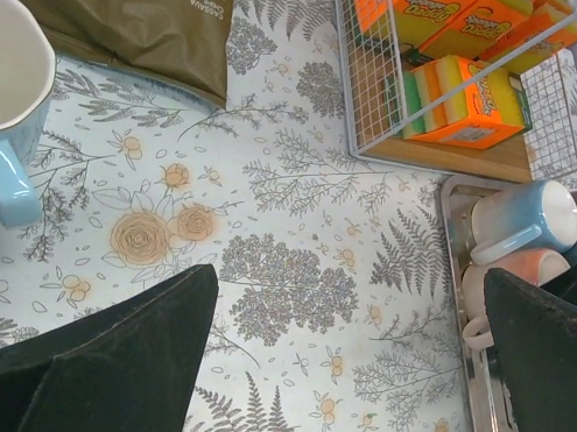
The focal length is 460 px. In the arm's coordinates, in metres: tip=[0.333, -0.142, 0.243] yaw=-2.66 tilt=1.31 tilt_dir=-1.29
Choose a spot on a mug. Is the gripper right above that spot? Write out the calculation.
Mug: pixel (21, 54)
Where the gripper would land: (161, 337)
Gap right in the image ≈ -0.112 m
Gap up in the image ≈ 0.117 m
Image right, in the arm's axes = (cos(yaw), sin(yaw)) = (cos(-2.66), sin(-2.66)) = (-0.886, -0.463)
Image up, in the arm's axes = (-sin(yaw), cos(yaw)) = (0.463, -0.886)
Move = gap right × image right + gap up × image up = -0.112 × (-0.886, -0.463) + 0.117 × (0.463, -0.886) = (0.153, -0.052) m
New position = tip + move = (0.333, -0.142) + (0.153, -0.052) = (0.486, -0.194) m
Distance to move = √(0.153² + (-0.052)²) = 0.162 m
Lined up (within 0.02 m)? 0.162 ≥ 0.02, so no
